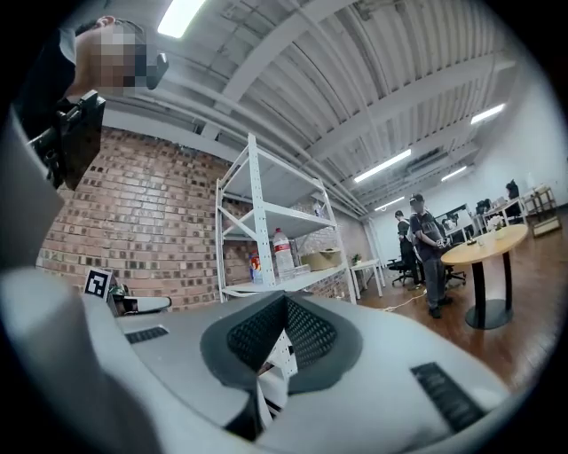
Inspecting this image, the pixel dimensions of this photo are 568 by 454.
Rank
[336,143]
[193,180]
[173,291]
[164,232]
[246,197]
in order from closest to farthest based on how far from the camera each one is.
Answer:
1. [173,291]
2. [164,232]
3. [193,180]
4. [246,197]
5. [336,143]

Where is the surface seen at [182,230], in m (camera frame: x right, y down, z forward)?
(-0.777, 0.051, 0.879)

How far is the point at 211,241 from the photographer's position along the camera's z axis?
1019 mm

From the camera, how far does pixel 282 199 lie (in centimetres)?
156.5

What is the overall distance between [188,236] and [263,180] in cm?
77.6

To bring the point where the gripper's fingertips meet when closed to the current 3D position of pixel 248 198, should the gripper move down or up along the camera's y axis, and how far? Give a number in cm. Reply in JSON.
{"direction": "up", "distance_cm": 32.3}

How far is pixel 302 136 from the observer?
1953 millimetres

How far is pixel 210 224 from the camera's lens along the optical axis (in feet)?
3.49

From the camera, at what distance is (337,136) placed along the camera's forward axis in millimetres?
1807

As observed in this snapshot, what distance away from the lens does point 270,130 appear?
4.526 ft

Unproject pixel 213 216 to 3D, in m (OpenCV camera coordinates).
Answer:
(-0.625, -0.059, 1.103)

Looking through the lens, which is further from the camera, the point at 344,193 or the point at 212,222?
the point at 344,193

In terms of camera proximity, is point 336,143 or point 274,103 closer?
point 274,103

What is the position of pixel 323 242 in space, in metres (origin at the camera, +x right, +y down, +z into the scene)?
(0.715, 0.346, 2.366)

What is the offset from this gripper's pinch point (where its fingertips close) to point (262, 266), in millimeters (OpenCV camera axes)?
(-88, 133, 452)

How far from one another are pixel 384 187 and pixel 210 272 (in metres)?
4.91

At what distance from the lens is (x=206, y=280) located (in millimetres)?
877

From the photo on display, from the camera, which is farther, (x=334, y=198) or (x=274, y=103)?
(x=334, y=198)

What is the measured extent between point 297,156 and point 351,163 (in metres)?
1.38

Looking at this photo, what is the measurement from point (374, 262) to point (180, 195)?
3460mm

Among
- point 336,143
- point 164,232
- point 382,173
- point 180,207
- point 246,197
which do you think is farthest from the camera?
point 382,173

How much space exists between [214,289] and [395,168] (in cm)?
447.4

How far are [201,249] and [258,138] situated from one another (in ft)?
4.53

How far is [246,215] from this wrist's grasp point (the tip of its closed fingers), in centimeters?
73.6

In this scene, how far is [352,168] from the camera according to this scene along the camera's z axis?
288.3 cm

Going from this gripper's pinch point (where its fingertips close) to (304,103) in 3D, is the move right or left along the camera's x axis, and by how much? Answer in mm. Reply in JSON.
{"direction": "right", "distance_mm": 285}

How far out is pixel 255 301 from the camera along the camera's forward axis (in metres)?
0.09
